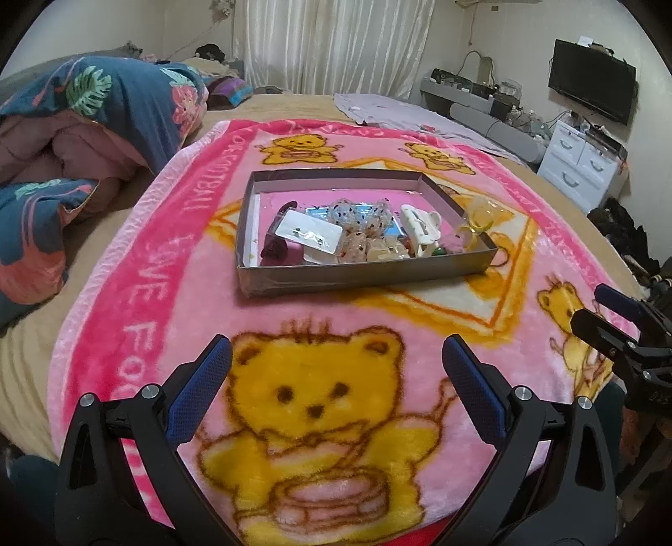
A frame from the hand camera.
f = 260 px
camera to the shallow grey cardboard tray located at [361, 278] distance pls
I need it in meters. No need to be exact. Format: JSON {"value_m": 0.25}
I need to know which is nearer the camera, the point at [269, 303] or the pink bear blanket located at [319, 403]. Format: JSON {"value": "pink bear blanket located at [319, 403]"}
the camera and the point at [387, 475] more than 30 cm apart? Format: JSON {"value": false}
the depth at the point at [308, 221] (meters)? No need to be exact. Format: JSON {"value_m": 0.28}
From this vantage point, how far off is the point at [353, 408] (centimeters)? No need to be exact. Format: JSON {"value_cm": 17}
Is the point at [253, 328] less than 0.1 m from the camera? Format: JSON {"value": false}
